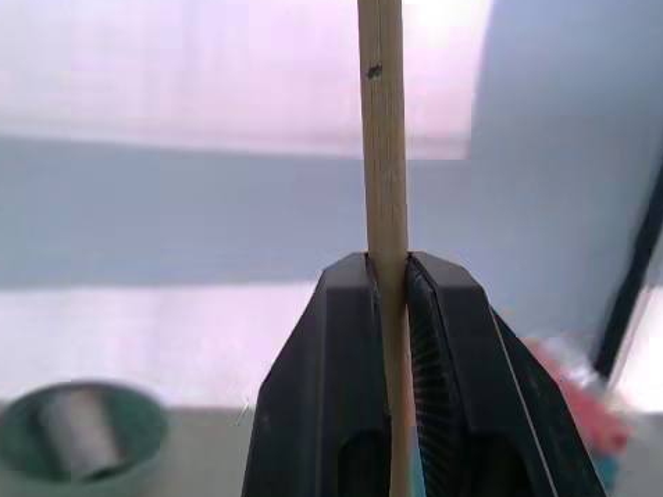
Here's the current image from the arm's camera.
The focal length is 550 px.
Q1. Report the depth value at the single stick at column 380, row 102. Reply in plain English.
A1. The range from the camera to the single stick at column 380, row 102 is 9.0 cm.

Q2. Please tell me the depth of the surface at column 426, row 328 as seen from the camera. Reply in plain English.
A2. Looking through the camera, the surface at column 426, row 328 is about 7.8 cm away.

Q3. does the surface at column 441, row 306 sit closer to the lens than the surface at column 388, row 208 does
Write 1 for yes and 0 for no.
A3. 1

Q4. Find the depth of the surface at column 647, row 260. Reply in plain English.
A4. From the lens, the surface at column 647, row 260 is about 85.7 cm away.

